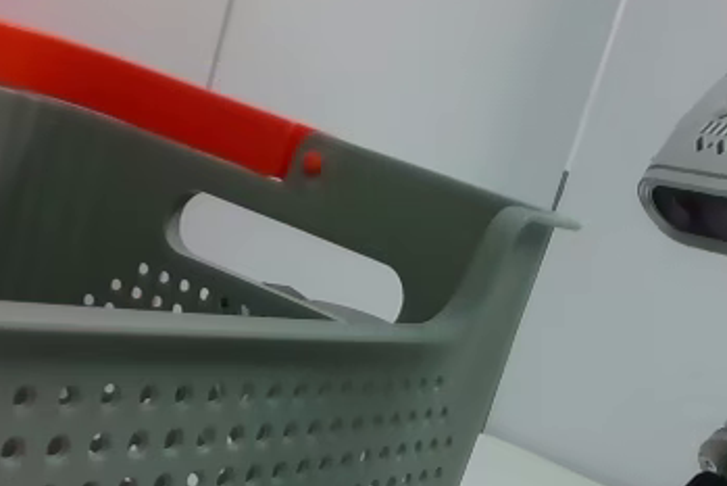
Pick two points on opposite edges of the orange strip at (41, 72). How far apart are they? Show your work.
Actual size ≈ 2.2 cm
Endpoints: (36, 92), (51, 37)
Size in the image = √((51 - 36)² + (92 - 37)²) = 57 px
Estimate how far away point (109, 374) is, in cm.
24.3
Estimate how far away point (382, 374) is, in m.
0.33
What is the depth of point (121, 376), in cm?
24.6
